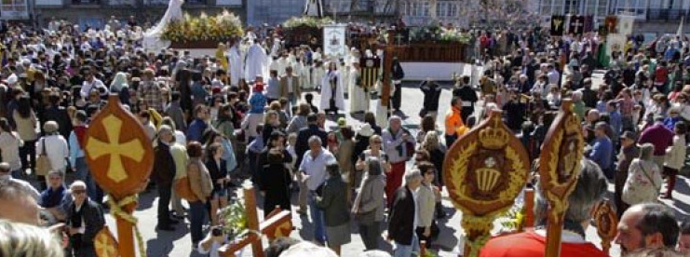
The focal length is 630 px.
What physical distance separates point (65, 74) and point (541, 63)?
1251cm

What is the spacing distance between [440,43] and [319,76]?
4576mm

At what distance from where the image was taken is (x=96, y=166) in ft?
7.99

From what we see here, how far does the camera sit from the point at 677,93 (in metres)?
13.2

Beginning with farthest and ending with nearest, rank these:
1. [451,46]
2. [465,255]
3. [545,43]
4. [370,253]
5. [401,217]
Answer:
[545,43]
[451,46]
[401,217]
[370,253]
[465,255]

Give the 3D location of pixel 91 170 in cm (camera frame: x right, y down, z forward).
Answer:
(-99, 17, 246)

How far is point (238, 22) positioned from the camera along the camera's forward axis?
2245 centimetres

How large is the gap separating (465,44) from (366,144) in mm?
13189

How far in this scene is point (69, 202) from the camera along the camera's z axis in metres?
6.16

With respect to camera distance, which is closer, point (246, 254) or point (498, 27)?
point (246, 254)

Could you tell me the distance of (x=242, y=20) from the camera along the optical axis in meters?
42.4

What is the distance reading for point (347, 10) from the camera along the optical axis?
141 ft

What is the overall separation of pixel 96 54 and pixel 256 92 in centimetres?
832

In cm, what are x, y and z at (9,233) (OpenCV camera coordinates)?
(-84, 26, 158)

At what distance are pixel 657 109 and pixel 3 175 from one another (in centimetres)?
1140

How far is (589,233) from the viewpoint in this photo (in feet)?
29.6

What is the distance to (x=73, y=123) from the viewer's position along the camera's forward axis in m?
9.71

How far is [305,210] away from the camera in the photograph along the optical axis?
9.66 m

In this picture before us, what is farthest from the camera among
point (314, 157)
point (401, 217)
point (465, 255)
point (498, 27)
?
point (498, 27)

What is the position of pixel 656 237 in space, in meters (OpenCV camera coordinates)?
(1.56, 0.55, 3.18)

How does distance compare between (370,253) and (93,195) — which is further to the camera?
(93,195)

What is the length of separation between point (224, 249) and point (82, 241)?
317 centimetres

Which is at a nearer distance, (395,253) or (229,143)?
(395,253)
